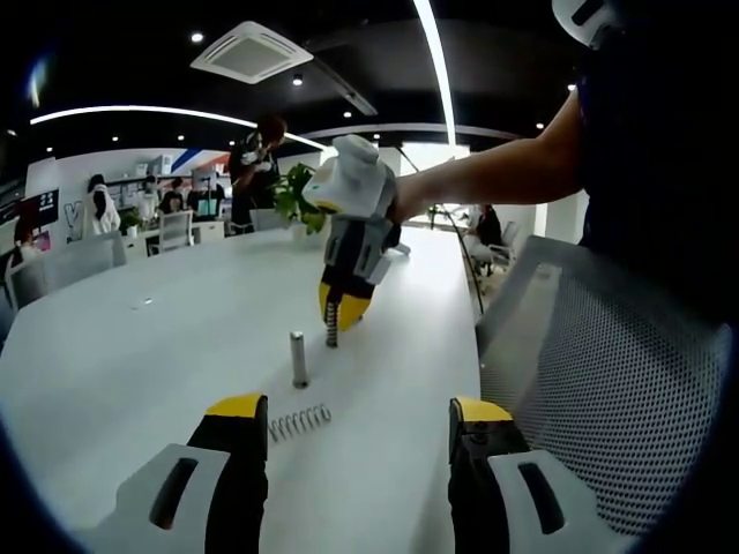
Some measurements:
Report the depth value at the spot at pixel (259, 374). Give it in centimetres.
around 23.1 centimetres
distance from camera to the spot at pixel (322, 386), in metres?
around 0.225 metres
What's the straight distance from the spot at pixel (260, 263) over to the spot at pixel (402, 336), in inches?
around 20.5 inches
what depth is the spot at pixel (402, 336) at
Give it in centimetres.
around 32.7 centimetres
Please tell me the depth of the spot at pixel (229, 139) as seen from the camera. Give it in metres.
around 3.896 metres
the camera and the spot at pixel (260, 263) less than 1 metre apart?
yes
